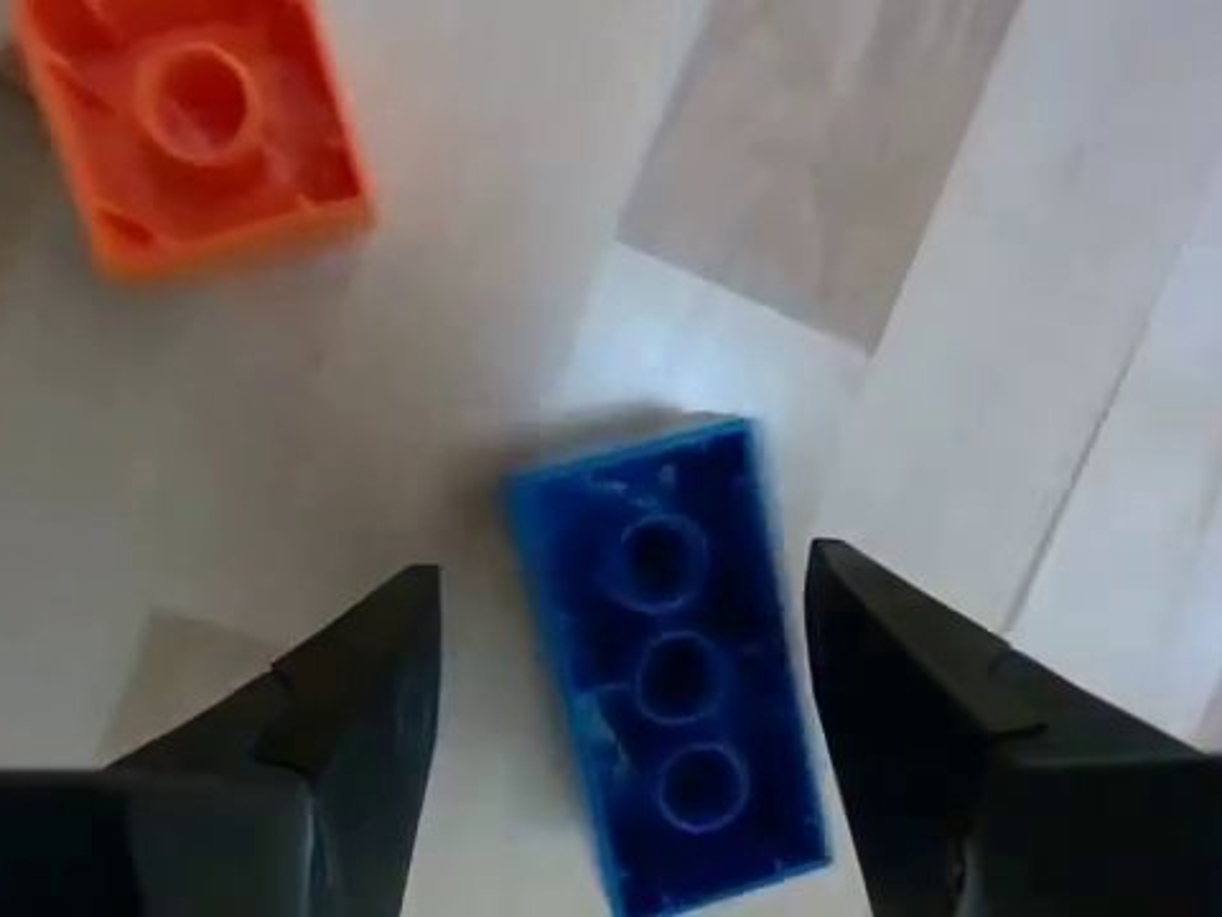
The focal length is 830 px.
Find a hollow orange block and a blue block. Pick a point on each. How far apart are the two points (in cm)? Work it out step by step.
Hollow orange block: at (184, 85), depth ≈ 9.1 cm
Blue block: at (637, 518), depth ≈ 10.5 cm
Gap in the image plane ≈ 7.2 cm
Depth gap = 10.5 − 9.1 = 1.4 cm
Distance = √(gap in the image plane² + depth gap²) = √(7.2² + 1.4²) = 7.3 cm
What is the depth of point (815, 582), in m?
0.098
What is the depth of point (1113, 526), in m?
0.139
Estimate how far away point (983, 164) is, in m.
0.129
